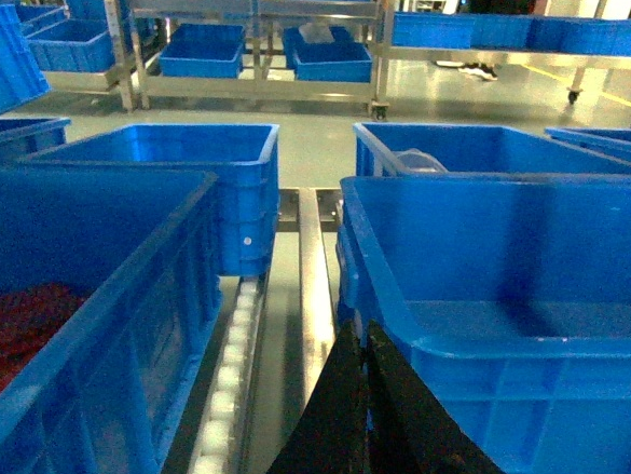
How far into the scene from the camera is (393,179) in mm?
493

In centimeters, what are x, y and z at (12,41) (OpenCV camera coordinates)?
(-55.4, -35.8, 80.5)

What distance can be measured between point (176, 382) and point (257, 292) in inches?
8.54

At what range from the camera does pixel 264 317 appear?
22.10 inches

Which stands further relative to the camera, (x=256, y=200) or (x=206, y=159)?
(x=206, y=159)

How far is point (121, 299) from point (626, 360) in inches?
10.28

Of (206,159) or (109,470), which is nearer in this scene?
(109,470)

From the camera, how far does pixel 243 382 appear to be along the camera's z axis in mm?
427

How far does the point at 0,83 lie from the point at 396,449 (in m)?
0.942

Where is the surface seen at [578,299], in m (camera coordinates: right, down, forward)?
(0.341, 0.081, 0.557)

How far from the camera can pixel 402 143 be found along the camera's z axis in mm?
956

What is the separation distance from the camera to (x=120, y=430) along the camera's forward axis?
25.5cm

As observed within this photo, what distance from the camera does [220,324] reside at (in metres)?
0.548

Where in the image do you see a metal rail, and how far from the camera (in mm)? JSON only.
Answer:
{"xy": [313, 284], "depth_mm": 595}

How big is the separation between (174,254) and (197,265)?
0.095m

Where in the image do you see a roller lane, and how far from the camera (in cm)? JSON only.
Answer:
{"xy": [230, 393], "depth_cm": 40.7}

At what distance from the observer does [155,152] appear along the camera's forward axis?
3.116 feet

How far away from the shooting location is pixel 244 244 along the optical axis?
1.928 ft

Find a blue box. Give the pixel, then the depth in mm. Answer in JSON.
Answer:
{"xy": [85, 328], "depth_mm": 208}
